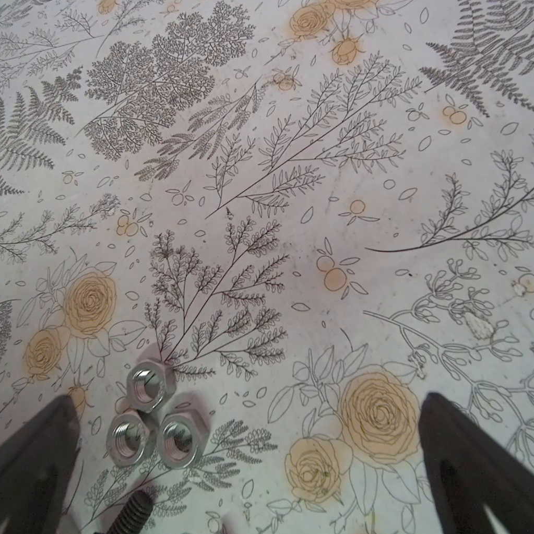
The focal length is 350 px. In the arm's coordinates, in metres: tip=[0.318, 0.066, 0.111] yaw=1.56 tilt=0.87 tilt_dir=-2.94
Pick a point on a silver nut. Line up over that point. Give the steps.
Silver nut: at (183, 434)
Going straight down, the gripper lands at: (297, 395)
Gap right in the image ≈ -0.062 m
Gap up in the image ≈ -0.019 m
Image right, in the arm's axes = (cos(yaw), sin(yaw)) = (cos(1.56), sin(1.56)) = (0.011, 1.000)
Image up, in the arm's axes = (-sin(yaw), cos(yaw)) = (-1.000, 0.011)
Move = gap right × image right + gap up × image up = -0.062 × (0.011, 1.000) + (-0.019) × (-1.000, 0.011) = (0.018, -0.062) m
Target = tip + move = (0.318, 0.066) + (0.018, -0.062) = (0.336, 0.004) m
Distance to move = √(0.018² + (-0.062)²) = 0.065 m
Lined up before the move (within 0.02 m)? 0.065 ≥ 0.02, so no
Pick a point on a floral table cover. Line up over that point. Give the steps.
Floral table cover: at (343, 159)
Going straight down, the gripper lands at: (297, 395)
Gap right in the image ≈ 0.036 m
Gap up in the image ≈ 0.127 m
Image right, in the arm's axes = (cos(yaw), sin(yaw)) = (cos(1.56), sin(1.56)) = (0.011, 1.000)
Image up, in the arm's axes = (-sin(yaw), cos(yaw)) = (-1.000, 0.011)
Move = gap right × image right + gap up × image up = 0.036 × (0.011, 1.000) + 0.127 × (-1.000, 0.011) = (-0.127, 0.037) m
Target = tip + move = (0.318, 0.066) + (-0.127, 0.037) = (0.191, 0.103) m
Distance to move = √((-0.127)² + 0.037²) = 0.132 m
Lined up before the move (within 0.02 m)? 0.132 ≥ 0.02, so no
